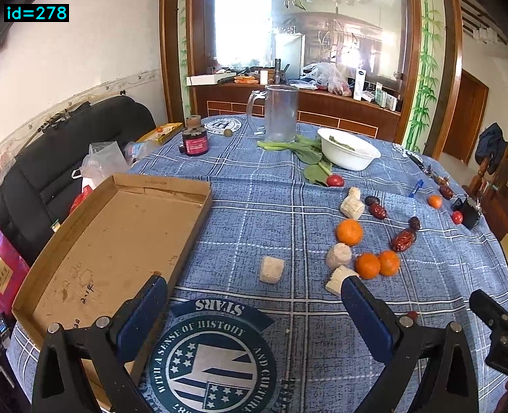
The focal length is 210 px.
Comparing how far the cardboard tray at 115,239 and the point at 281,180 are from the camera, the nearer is the cardboard tray at 115,239.
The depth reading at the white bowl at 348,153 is 36 centimetres.
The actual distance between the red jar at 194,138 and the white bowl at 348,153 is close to 32 centimetres.
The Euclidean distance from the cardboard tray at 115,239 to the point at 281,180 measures 27 centimetres.
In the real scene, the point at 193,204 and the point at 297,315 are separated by 22 centimetres, point to point.
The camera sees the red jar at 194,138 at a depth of 42 centimetres.
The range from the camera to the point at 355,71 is 77 centimetres.
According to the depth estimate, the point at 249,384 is 13 centimetres from the camera.
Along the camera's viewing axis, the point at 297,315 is 18 centimetres out.
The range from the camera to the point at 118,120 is 94 centimetres.
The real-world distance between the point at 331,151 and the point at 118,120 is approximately 116 centimetres.
